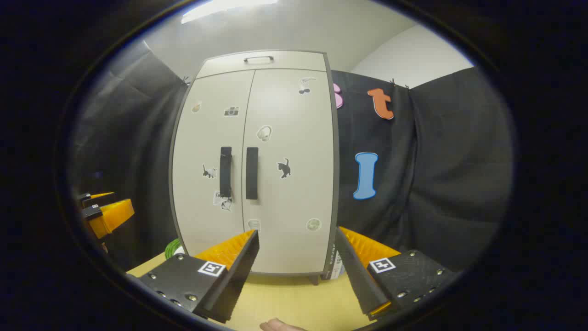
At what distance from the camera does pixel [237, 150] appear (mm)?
385 mm
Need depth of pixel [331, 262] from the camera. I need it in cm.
39.9 cm
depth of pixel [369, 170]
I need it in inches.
30.1 in
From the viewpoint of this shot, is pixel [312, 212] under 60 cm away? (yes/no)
Yes
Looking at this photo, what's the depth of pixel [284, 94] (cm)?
39.3 cm
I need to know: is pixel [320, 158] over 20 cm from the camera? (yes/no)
Yes
